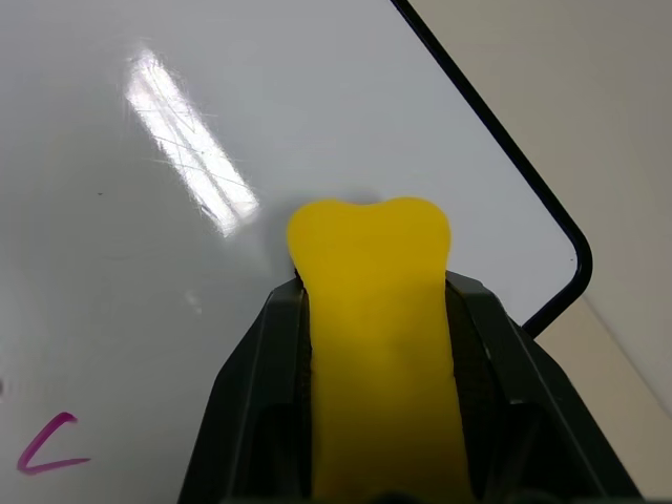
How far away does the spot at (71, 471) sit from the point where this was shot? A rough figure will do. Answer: 0.09 metres
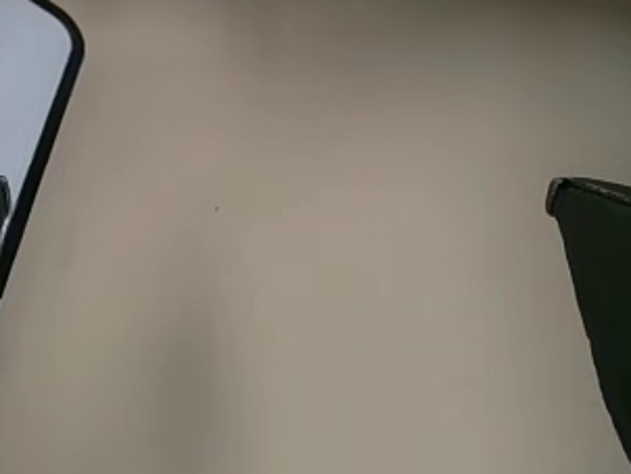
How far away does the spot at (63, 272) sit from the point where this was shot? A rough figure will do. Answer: 0.21 metres
